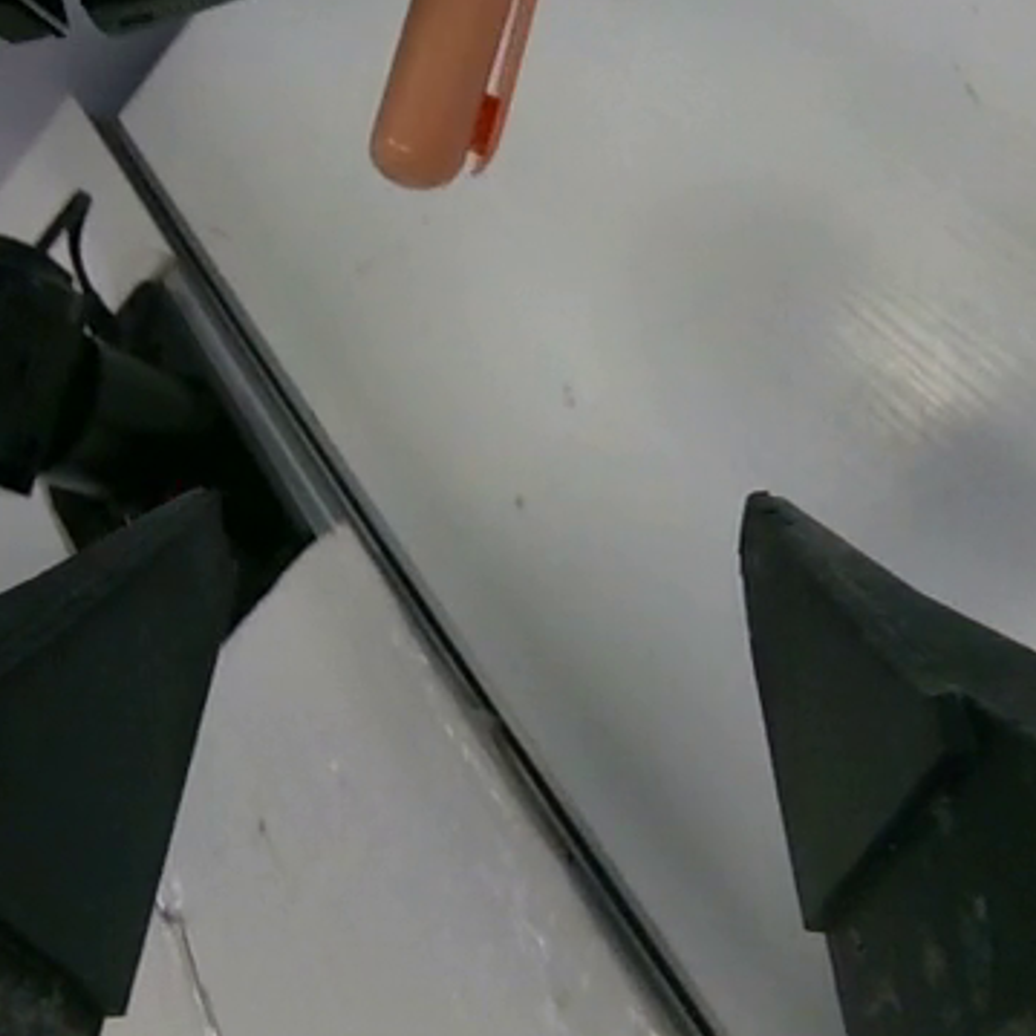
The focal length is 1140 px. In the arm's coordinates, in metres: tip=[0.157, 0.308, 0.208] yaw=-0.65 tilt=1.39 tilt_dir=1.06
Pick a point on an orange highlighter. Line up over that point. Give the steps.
Orange highlighter: at (471, 18)
Going straight down, the gripper lands at: (944, 731)
Offset right in the image: about 0.011 m, ignoring height (the point only appears left of the landing spot because of the viewpoint)
Offset up in the image: about 0.068 m
Image right, in the arm's axes = (cos(yaw), sin(yaw)) = (cos(-0.65), sin(-0.65)) = (0.796, -0.605)
Image up, in the arm's axes = (-sin(yaw), cos(yaw)) = (0.605, 0.796)
Move = offset right * image right + offset up * image up = 0.011 * (0.796, -0.605) + 0.068 * (0.605, 0.796) = (0.050, 0.047) m
Goal = tip + move = (0.157, 0.308) + (0.050, 0.047) = (0.207, 0.355) m
Length of the move = sqrt(0.050^2 + 0.047^2) = 0.069 m
Lined up before the move (within 0.02 m)? 0.069 >= 0.02, so no
